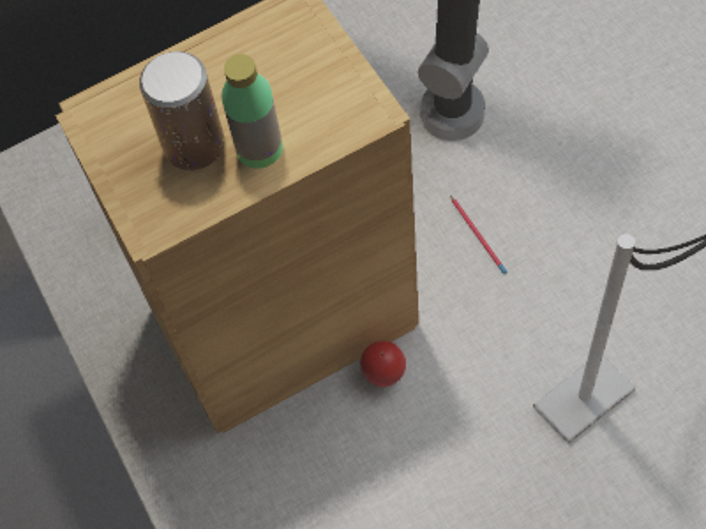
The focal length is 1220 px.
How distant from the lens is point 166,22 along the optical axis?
208.1cm

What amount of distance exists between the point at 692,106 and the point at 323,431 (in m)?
0.731

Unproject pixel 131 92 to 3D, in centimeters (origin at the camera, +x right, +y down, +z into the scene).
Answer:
(-23.9, -18.6, 129.9)

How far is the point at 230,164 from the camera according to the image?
124.8cm

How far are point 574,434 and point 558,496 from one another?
0.082 metres

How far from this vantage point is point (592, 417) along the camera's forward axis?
1.619 m

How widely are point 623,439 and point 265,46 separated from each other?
0.707m

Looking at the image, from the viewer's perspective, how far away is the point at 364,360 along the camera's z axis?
5.380 ft

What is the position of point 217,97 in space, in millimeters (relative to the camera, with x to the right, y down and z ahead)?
(-143, -178, 1287)

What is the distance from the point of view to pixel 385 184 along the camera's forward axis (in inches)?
52.51

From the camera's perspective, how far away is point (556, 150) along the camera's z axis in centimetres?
182.4

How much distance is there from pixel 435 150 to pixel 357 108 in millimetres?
581

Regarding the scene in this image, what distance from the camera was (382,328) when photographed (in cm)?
164.7

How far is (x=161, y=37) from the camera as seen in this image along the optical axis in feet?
6.912

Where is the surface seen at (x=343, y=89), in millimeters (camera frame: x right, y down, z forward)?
(-10, -184, 1281)

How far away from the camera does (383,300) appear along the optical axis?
5.173 ft

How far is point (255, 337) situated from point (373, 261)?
0.169 meters
